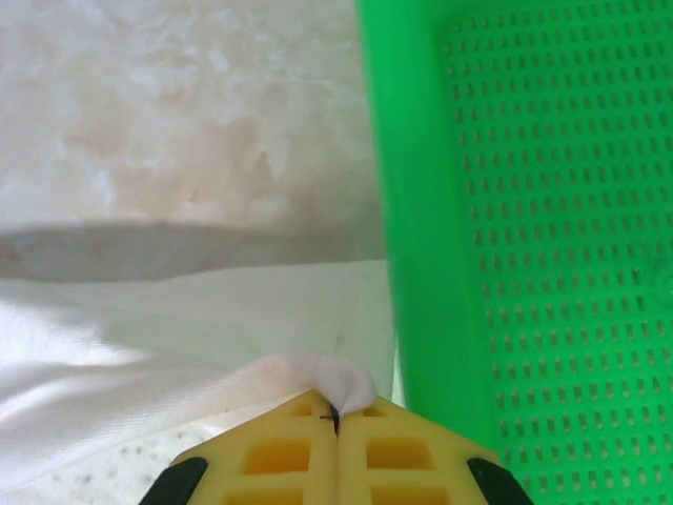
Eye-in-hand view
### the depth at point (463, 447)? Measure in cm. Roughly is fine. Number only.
7

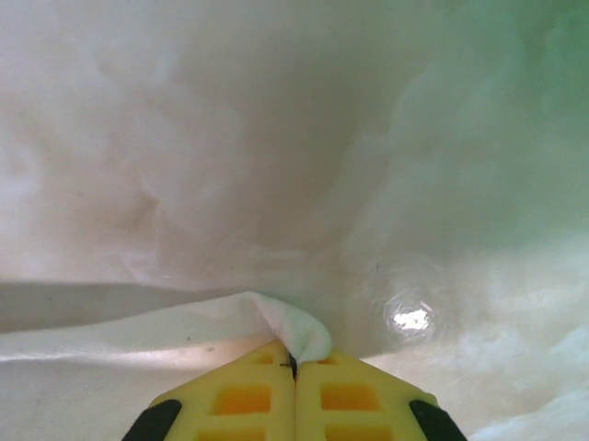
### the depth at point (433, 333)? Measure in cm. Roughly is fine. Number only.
9

